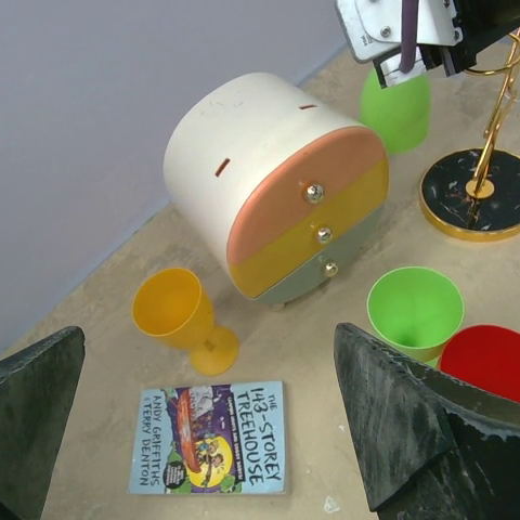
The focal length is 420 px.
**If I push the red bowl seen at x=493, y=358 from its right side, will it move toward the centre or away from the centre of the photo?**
toward the centre

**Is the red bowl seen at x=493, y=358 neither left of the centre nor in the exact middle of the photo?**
yes

